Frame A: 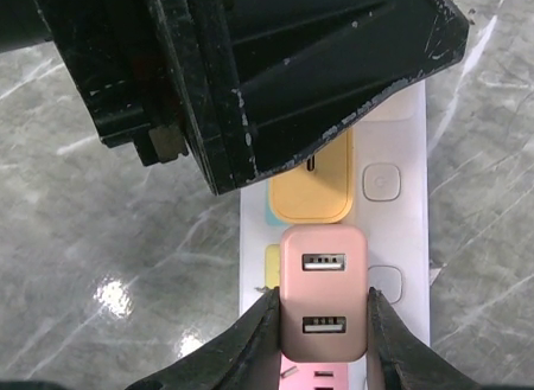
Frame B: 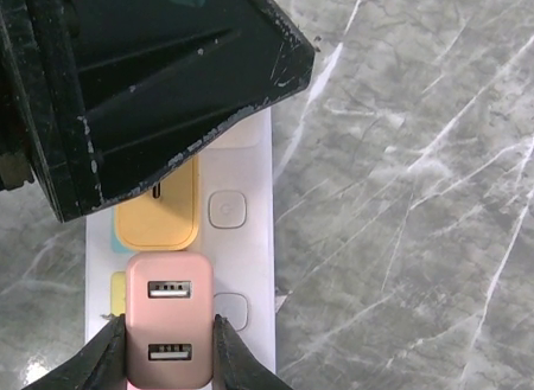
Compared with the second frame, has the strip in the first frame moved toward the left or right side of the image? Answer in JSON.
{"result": "right"}

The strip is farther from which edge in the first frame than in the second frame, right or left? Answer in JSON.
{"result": "left"}

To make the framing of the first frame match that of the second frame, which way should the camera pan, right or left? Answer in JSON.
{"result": "right"}

